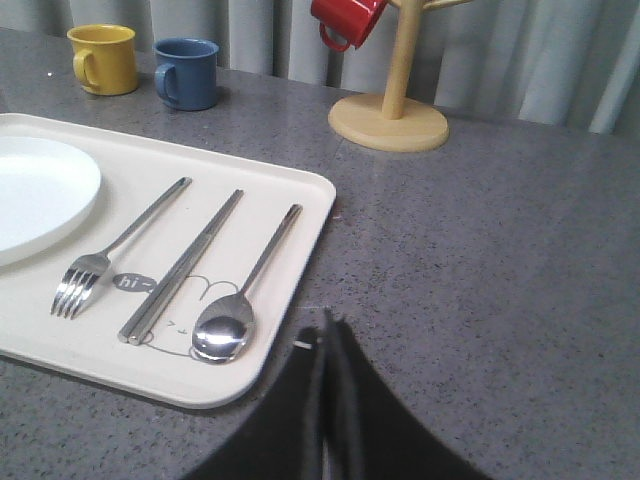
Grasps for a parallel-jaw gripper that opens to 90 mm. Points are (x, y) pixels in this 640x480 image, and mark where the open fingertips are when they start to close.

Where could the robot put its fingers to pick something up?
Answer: [[106, 240], [139, 248]]

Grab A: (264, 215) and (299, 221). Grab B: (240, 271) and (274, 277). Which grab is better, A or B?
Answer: B

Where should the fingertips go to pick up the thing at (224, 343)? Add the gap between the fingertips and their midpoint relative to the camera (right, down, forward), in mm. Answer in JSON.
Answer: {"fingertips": [[234, 278], [269, 288]], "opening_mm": 27, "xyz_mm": [-47, 40, 358]}

